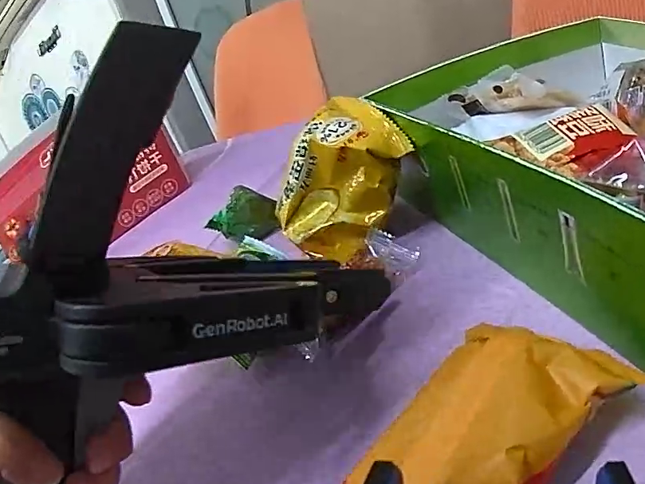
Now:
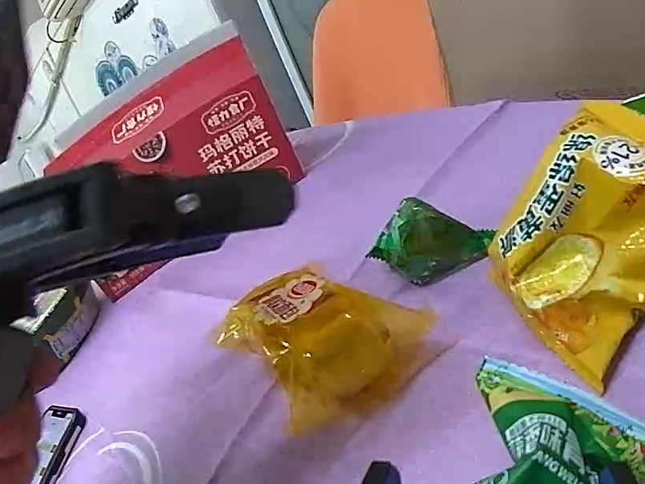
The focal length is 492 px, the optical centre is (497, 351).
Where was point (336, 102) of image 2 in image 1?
[234, 121]
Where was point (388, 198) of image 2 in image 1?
hidden
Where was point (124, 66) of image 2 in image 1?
[48, 98]
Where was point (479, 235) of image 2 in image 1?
hidden
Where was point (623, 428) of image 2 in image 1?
hidden
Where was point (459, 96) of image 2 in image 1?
hidden
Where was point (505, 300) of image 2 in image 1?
[296, 247]
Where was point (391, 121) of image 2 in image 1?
[259, 135]
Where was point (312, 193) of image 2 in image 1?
[192, 197]
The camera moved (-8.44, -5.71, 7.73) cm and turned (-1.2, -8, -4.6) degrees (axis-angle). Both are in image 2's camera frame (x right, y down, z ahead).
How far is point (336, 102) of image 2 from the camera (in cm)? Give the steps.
In image 1: (234, 121)
Lens distortion: too large to triangulate
Depth by eye ≈ 89.0 cm
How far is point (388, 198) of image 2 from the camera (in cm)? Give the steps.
In image 1: hidden, so can't triangulate
Depth by eye ≈ 32.2 cm
